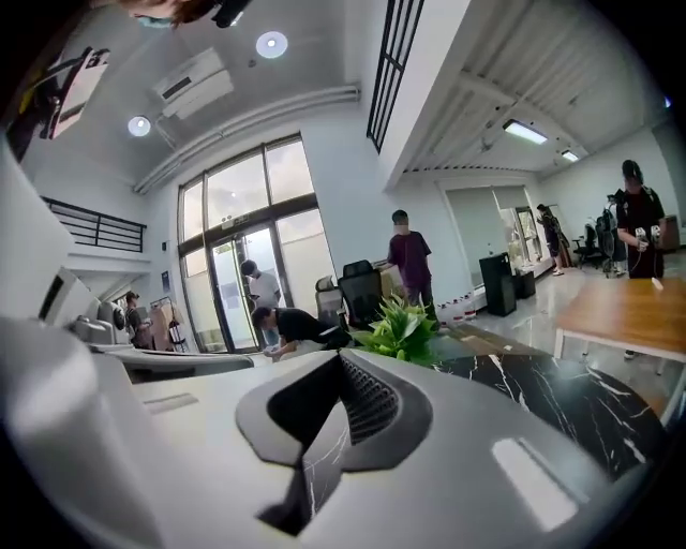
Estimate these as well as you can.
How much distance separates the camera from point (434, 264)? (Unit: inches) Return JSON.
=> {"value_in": 101.8}
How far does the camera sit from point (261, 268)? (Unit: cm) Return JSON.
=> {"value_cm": 291.1}
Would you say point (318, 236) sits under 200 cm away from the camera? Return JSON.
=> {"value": false}
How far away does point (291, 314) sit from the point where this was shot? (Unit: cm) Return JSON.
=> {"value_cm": 147.8}
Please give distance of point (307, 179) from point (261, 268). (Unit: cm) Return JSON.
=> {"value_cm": 194.1}
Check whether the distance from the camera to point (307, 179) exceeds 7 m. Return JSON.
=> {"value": false}
